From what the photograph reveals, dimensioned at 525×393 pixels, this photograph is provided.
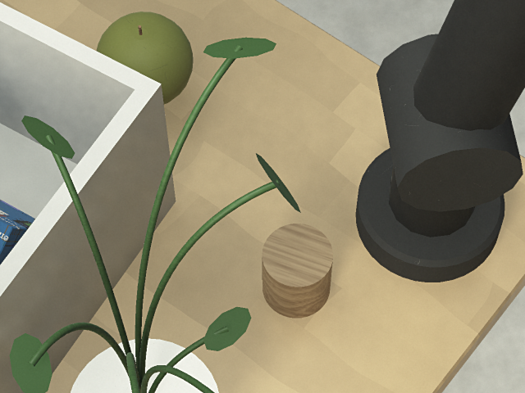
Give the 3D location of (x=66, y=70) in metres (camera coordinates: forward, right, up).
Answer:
(0.981, -0.141, 0.090)

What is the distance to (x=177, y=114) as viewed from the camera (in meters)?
1.14

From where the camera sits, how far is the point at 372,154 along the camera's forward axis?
111.8 centimetres

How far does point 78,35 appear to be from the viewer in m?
1.18

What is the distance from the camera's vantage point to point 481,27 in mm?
826

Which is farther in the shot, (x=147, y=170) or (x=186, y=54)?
(x=186, y=54)

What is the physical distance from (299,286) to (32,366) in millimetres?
349

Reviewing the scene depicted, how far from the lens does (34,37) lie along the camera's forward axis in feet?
3.17

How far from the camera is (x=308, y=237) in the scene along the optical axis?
1017 mm

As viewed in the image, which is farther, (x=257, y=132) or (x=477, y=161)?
(x=257, y=132)

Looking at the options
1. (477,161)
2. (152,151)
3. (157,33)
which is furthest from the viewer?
(157,33)

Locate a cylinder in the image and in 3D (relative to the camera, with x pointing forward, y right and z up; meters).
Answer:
(297, 270), at (1.004, 0.026, -0.055)

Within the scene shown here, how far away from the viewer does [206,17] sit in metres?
1.19

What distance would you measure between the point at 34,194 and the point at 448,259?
0.33m

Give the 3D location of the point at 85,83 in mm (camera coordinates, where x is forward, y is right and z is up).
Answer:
(982, -127, 81)

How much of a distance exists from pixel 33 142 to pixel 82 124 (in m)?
0.10

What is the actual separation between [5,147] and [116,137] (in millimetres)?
221

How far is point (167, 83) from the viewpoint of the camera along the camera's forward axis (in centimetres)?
109.2
